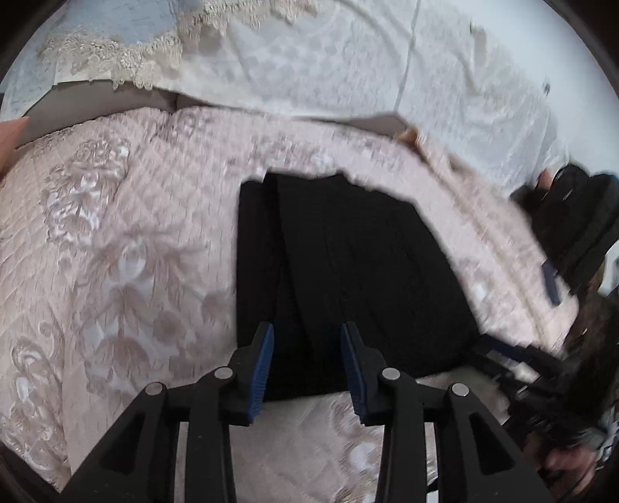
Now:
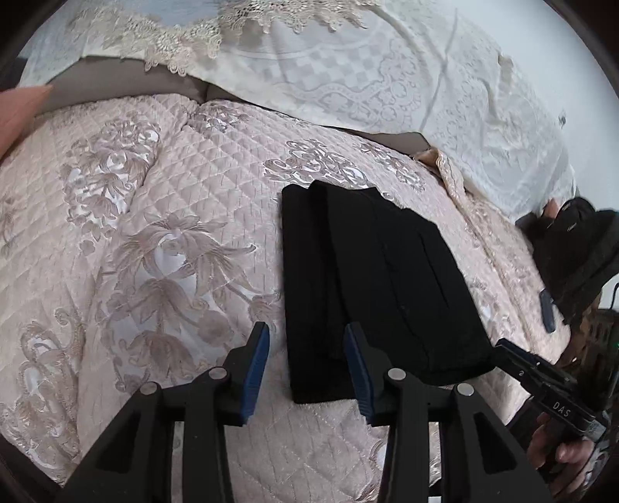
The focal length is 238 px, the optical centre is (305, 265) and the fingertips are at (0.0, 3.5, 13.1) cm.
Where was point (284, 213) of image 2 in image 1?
[240, 209]
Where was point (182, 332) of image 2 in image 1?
[140, 333]
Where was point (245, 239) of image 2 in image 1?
[201, 239]
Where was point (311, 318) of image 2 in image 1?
[262, 312]
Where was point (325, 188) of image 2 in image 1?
[275, 179]
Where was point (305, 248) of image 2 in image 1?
[259, 241]
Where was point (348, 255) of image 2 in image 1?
[301, 243]
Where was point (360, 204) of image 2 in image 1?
[318, 188]
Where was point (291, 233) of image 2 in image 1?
[244, 228]
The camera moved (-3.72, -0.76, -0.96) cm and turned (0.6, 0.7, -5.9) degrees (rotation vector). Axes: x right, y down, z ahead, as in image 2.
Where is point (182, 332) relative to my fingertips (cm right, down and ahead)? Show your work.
In image 1: (140, 333)
Lens distortion: too large to triangulate
Depth ~ 13.3 cm
Right of the camera ~ -7.8 cm
Down from the camera ~ 4.3 cm
From the fingertips = (right, down, depth) - fingertips = (-7.8, 4.3, 13.3) - (0.0, 3.5, 13.1) = (-7.8, 0.8, 0.2) cm
Would closing now pinch that exact spot? no
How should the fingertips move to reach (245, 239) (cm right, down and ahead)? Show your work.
In image 1: (201, 239)
Lens distortion: too large to triangulate
Depth ~ 19.7 cm
Right of the camera = (x - centre x) * depth / focal length = (245 - 305) * 19.7 / 238 = -5.0 cm
Down from the camera = (y - centre y) * depth / focal length = (239 - 265) * 19.7 / 238 = -2.2 cm
From the fingertips = (right, down, depth) - fingertips = (-5.0, -2.2, 19.7) - (0.0, 3.5, 13.1) = (-5.0, -5.7, 6.6) cm
Would closing now pinch that exact spot? no
